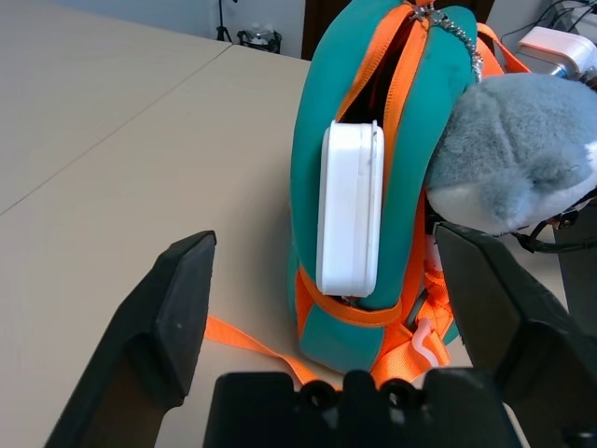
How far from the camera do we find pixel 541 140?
5.67 inches

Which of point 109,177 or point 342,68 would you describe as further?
point 109,177

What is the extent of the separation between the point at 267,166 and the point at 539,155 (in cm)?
38.4

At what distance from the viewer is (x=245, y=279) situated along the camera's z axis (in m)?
0.368

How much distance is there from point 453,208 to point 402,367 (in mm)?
139

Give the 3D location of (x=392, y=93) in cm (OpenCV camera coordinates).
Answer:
(4.5, -6.5, 18.1)

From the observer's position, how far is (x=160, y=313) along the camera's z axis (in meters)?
0.081

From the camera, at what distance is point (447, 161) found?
0.554 feet

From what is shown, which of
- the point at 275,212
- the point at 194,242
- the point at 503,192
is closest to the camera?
the point at 194,242

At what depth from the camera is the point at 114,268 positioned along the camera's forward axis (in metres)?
0.362

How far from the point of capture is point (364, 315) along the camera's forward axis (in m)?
0.227

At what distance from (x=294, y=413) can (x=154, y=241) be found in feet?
1.191

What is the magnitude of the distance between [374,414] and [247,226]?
1.201 feet

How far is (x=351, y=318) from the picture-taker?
22.9 centimetres

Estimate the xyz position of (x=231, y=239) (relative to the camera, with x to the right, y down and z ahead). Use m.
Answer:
(-0.074, 0.014, 0.401)

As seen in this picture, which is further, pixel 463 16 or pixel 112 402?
pixel 463 16

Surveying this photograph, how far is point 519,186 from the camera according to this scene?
0.147 metres

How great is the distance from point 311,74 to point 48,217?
351 mm

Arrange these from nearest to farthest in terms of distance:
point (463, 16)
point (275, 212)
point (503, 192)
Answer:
point (503, 192) < point (463, 16) < point (275, 212)

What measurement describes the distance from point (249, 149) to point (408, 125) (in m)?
0.369

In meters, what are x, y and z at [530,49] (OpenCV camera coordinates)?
(0.137, -0.106, 0.219)

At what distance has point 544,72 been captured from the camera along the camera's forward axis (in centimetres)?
21.2

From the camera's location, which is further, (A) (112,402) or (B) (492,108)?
(B) (492,108)
